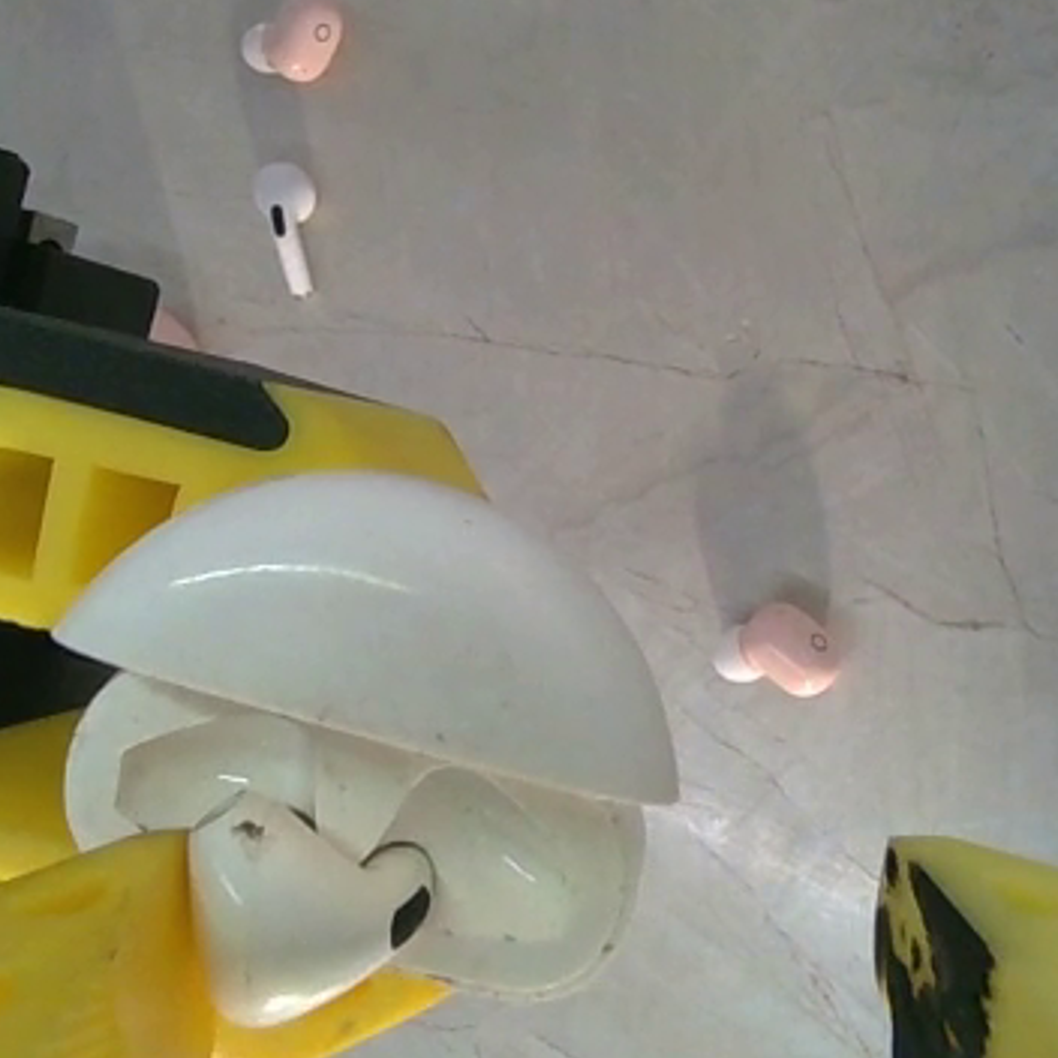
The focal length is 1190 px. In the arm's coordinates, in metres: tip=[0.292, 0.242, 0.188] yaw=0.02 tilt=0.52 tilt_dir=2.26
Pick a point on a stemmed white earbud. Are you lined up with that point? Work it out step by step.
Stemmed white earbud: pixel (284, 220)
Where the gripper would land: (551, 900)
Gap right in the image ≈ -0.126 m
Gap up in the image ≈ 0.083 m
Image right, in the arm's axes = (cos(yaw), sin(yaw)) = (cos(0.02), sin(0.02)) = (1.000, 0.020)
Image up, in the arm's axes = (-sin(yaw), cos(yaw)) = (-0.020, 1.000)
Move = gap right * image right + gap up * image up = -0.126 * (1.000, 0.020) + 0.083 * (-0.020, 1.000) = (-0.128, 0.080) m
Target = tip + move = (0.292, 0.242) + (-0.128, 0.080) = (0.164, 0.322) m
Length of the move = sqrt((-0.128)^2 + 0.080^2) = 0.151 m
Lined up (within 0.02 m)? 0.151 >= 0.02, so no
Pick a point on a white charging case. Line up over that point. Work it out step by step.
White charging case: pixel (374, 635)
Where the gripper would land: (551, 900)
Gap right in the image ≈ -0.008 m
Gap up in the image ≈ 0.024 m
Image right, in the arm's axes = (cos(yaw), sin(yaw)) = (cos(0.02), sin(0.02)) = (1.000, 0.020)
Image up, in the arm's axes = (-sin(yaw), cos(yaw)) = (-0.020, 1.000)
Move = gap right * image right + gap up * image up = -0.008 * (1.000, 0.020) + 0.024 * (-0.020, 1.000) = (-0.008, 0.024) m
Target = tip + move = (0.292, 0.242) + (-0.008, 0.024) = (0.284, 0.266) m
Length of the move = sqrt((-0.008)^2 + 0.024^2) = 0.025 m
Lined up already (within 0.02 m)? 0.025 >= 0.02, so no
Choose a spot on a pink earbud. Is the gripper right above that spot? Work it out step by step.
Pink earbud: pixel (788, 653)
Where the gripper would land: (551, 900)
Gap right in the image ≈ -0.005 m (measured in the arm's xy plane; from this camera angle, the point appears right of the landing spot)
Gap up in the image ≈ -0.016 m (measured in the arm's xy plane; from this camera angle, the point appears above the landing spot)
Image right, in the arm's axes = (cos(yaw), sin(yaw)) = (cos(0.02), sin(0.02)) = (1.000, 0.020)
Image up, in the arm's axes = (-sin(yaw), cos(yaw)) = (-0.020, 1.000)
Move = gap right * image right + gap up * image up = -0.005 * (1.000, 0.020) + (-0.016) * (-0.020, 1.000) = (-0.005, -0.016) m
Target = tip + move = (0.292, 0.242) + (-0.005, -0.016) = (0.287, 0.226) m
Length of the move = sqrt((-0.005)^2 + (-0.016)^2) = 0.017 m
Lined up (within 0.02 m)? 0.017 < 0.02, so yes
